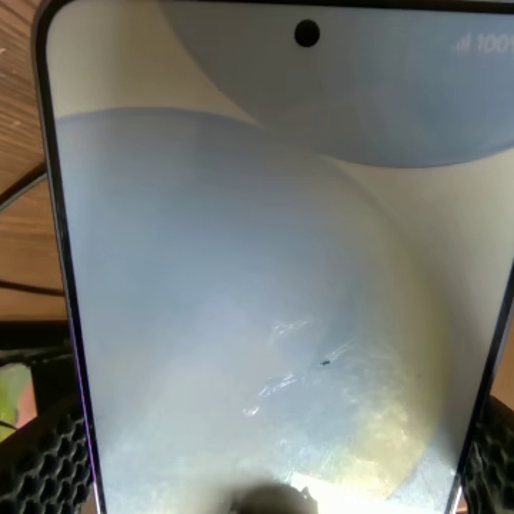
### Which ways, and how much each, should the gripper shift so its fingertips land on the phone located at <300, 144> (mm)? No need to be exact. Reply in plain English.
It's 6 mm right, 57 mm up and 1 mm back.

